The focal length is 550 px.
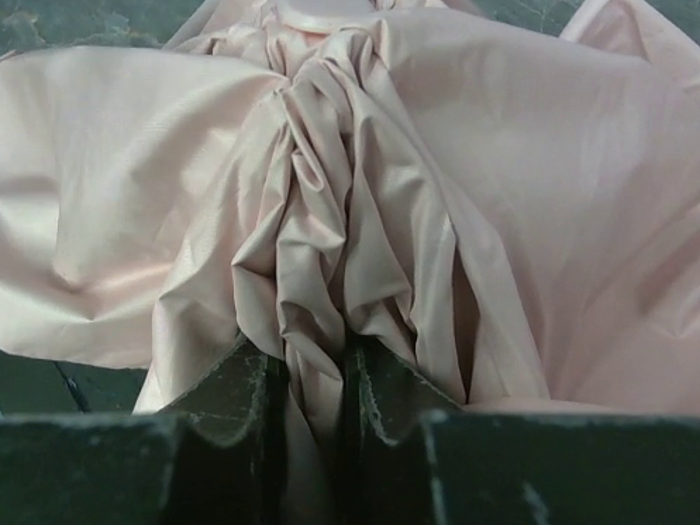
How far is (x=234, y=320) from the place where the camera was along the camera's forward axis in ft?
0.359

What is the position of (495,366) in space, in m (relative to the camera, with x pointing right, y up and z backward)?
(0.030, -0.021, -0.115)

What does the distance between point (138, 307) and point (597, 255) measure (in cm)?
12.1

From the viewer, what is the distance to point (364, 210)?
103 mm

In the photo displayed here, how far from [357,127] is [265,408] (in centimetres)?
5.4

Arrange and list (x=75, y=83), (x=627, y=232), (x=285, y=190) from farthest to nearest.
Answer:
(x=627, y=232)
(x=75, y=83)
(x=285, y=190)

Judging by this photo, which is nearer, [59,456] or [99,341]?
[59,456]

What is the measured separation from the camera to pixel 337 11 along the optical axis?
4.67 inches

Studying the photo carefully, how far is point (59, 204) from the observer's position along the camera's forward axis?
0.451ft

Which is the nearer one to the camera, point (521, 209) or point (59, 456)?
point (59, 456)

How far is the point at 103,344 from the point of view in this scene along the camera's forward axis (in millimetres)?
142

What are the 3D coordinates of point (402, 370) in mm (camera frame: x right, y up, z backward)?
(9, -19, -96)

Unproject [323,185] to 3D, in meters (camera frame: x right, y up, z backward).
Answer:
(-0.005, 0.014, -0.099)

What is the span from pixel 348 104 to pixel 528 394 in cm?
6.9

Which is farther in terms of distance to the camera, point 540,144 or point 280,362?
point 540,144

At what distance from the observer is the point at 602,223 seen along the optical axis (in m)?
0.150

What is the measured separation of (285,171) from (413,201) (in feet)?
0.083

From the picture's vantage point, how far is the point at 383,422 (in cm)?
7.1

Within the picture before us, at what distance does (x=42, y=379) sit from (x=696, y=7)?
49.9 centimetres

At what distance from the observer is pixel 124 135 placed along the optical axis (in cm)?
12.4

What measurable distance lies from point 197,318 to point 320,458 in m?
0.036

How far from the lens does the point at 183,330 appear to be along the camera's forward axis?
10.9 cm

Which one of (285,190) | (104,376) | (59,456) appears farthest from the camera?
(104,376)
